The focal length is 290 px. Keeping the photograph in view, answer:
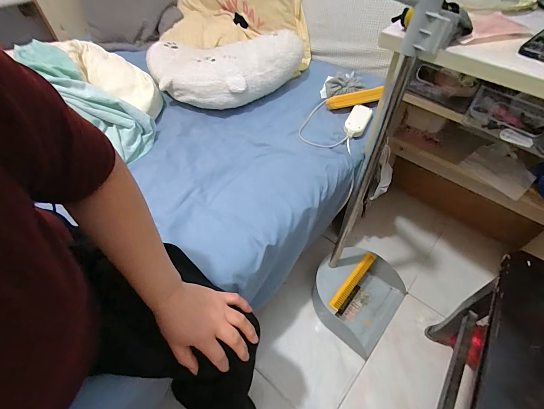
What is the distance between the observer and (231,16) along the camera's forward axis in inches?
43.05

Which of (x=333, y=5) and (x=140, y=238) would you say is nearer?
(x=140, y=238)

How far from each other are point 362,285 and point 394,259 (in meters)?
0.194

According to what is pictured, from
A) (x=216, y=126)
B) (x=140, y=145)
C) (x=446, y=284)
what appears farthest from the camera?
(x=446, y=284)

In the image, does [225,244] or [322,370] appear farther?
[322,370]

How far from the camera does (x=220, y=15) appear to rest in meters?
1.100

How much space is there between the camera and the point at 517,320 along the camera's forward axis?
24.76 inches

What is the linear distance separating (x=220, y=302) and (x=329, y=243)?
753 mm

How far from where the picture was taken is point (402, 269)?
3.387ft

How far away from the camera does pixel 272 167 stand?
75.4 centimetres

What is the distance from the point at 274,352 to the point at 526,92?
855 mm

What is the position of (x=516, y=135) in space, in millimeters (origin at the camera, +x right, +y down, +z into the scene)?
(439, -124, 517)

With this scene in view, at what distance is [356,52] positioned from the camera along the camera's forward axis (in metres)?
0.922

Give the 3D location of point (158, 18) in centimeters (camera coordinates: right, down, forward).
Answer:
(-47.2, -77.2, 119.4)

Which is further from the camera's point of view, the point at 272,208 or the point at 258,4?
the point at 258,4

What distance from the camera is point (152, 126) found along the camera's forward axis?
0.816 m

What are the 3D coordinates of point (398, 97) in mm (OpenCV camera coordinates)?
(213, -179, 484)

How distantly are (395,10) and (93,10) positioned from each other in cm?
116.8

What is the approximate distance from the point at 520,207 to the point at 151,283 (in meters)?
0.922

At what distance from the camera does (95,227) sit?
0.358 meters

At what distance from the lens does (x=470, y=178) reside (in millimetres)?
801

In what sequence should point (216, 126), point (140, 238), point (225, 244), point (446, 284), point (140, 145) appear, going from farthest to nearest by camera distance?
point (446, 284)
point (216, 126)
point (140, 145)
point (225, 244)
point (140, 238)

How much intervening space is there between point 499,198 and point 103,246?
0.957m
